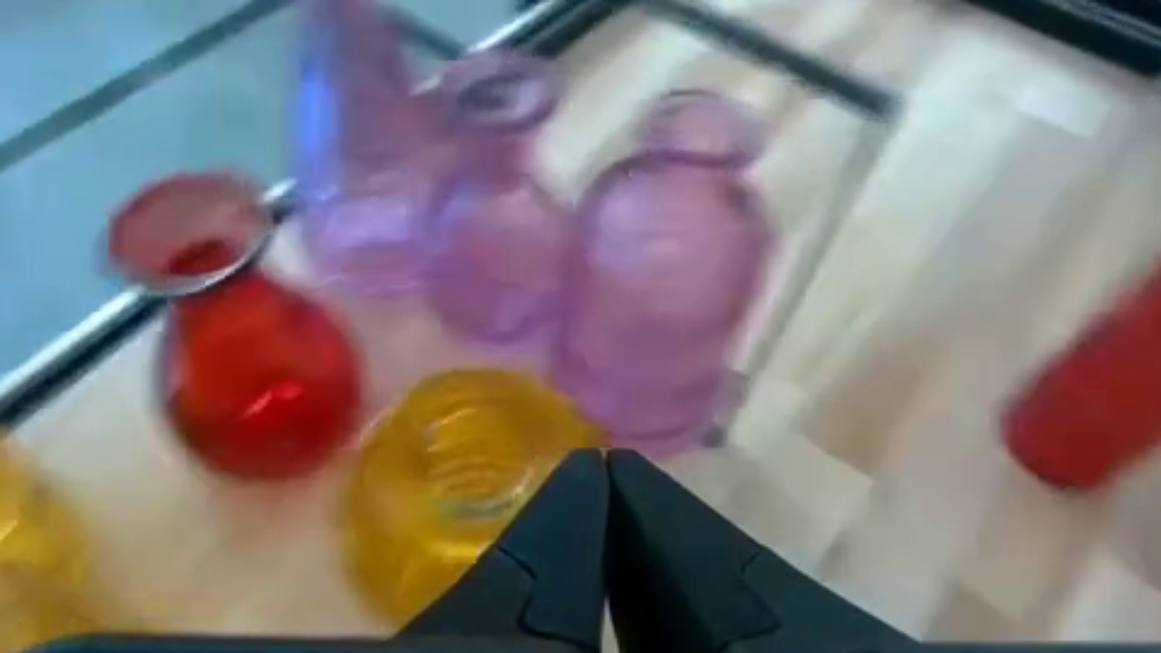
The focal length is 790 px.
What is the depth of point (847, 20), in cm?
51.7
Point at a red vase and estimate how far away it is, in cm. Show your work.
Location: (257, 356)
Endpoints: (160, 352), (308, 299)
Size in pixels = sqrt((308 - 160)^2 + (352 - 299)^2) = 157 px
Physical size: about 4.5 cm
Distance = focal length * physical size / size in pixels = 790 * 4.5 / 157 = 22.6 cm
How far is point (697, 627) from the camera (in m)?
0.06
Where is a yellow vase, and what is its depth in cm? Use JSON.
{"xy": [468, 448], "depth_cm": 18.2}
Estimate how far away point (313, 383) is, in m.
0.25
